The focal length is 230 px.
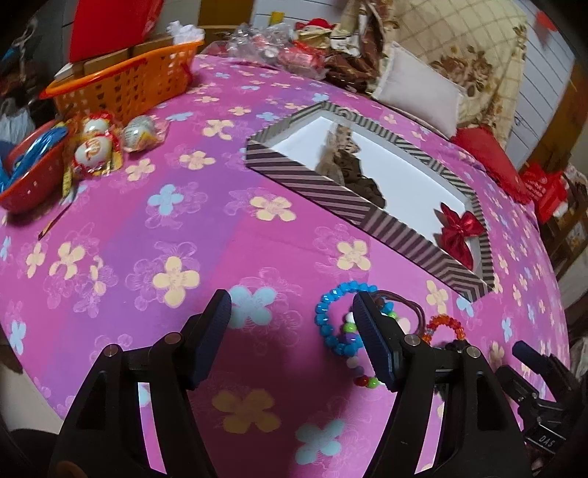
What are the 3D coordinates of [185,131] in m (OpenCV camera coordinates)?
(-0.154, -0.159, 0.277)

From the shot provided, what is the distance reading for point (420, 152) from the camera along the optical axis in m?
0.329

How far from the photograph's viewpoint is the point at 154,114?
301 mm

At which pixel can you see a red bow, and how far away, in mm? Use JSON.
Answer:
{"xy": [459, 232], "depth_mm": 245}

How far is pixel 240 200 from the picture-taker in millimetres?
222

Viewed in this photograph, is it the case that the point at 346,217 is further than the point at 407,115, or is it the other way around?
the point at 407,115

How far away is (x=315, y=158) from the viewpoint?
28.8 cm

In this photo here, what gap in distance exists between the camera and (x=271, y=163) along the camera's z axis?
0.750ft

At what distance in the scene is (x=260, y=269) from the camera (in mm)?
183

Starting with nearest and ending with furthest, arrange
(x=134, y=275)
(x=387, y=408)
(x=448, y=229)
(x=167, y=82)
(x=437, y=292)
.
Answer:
(x=387, y=408) < (x=134, y=275) < (x=437, y=292) < (x=448, y=229) < (x=167, y=82)

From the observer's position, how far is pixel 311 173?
0.698ft

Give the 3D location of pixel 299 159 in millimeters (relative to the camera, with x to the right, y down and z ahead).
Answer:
(11, -105, 279)

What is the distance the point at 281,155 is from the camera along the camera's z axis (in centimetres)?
21.6

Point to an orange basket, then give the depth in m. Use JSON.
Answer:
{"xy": [129, 85], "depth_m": 0.219}

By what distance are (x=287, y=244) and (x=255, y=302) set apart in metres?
0.062

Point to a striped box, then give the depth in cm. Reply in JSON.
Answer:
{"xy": [301, 177], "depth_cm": 22.2}

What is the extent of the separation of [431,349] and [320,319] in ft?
0.344

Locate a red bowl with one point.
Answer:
(33,173)

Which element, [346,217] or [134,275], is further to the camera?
[346,217]

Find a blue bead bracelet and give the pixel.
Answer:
(323, 317)

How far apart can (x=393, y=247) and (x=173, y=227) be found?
0.218 metres

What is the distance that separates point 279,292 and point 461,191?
38.1cm
